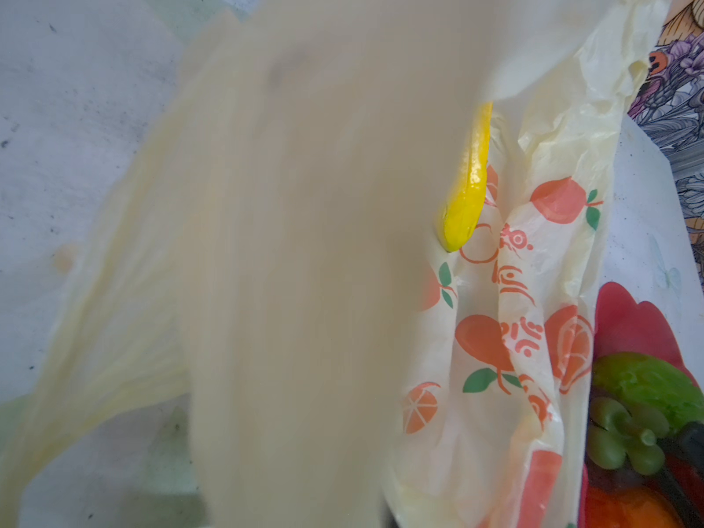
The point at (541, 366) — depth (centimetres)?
16.2cm

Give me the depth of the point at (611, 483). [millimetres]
224mm

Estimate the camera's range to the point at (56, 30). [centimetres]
12.4cm

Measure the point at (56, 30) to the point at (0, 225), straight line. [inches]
3.4in

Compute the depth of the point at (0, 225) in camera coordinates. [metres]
0.105m

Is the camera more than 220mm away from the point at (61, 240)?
No

